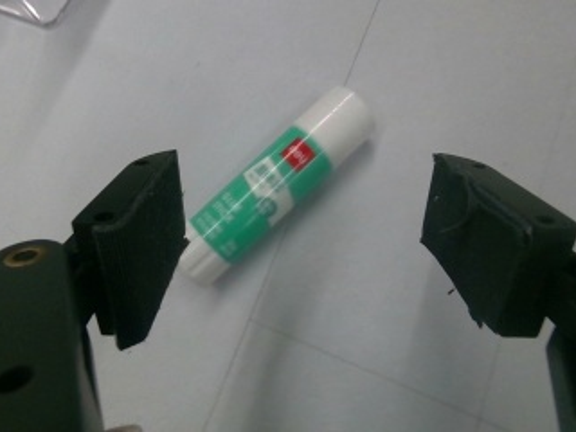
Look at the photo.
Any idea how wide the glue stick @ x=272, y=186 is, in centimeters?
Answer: 2.3 cm
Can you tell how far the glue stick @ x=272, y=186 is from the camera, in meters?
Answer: 0.149 m
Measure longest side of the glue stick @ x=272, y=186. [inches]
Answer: 3.8 in
